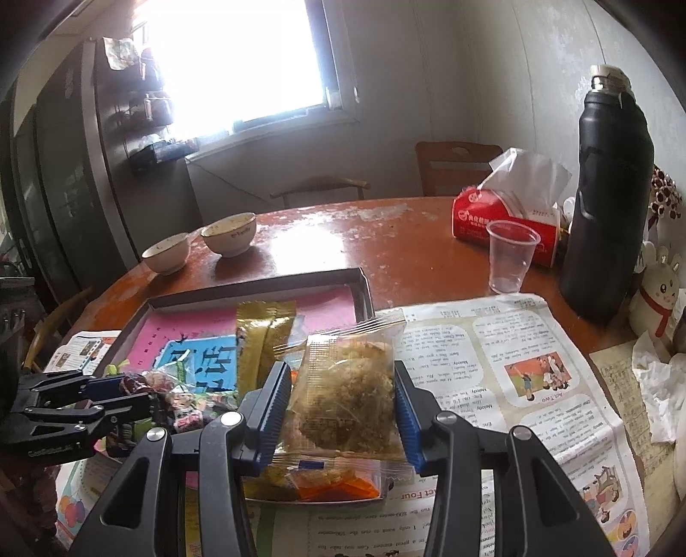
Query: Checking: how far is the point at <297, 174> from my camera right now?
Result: 1181 millimeters
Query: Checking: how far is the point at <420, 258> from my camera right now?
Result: 366 millimeters
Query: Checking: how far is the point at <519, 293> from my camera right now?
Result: 262 millimeters
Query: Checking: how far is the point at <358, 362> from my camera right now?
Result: 103 millimeters
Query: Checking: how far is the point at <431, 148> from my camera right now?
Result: 931 millimeters
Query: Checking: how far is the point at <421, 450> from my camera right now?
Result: 68 millimeters
